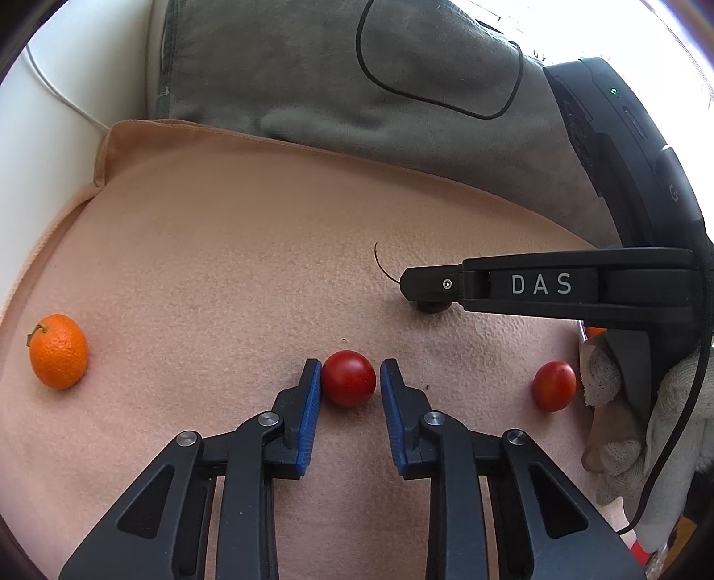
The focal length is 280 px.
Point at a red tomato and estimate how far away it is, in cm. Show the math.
Pixel: (348, 373)
Endpoints: (348, 350), (348, 408)
Apparent size = 408 − 350 = 58 px
Physical size ≈ 2.5 cm
Depth = focal length × physical size / apparent size = 280 × 2.5 / 58 = 12.1 cm
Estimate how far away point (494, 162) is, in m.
0.227
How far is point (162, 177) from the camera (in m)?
0.171
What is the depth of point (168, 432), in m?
0.086
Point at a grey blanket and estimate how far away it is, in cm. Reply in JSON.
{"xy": [273, 69], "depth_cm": 17.5}
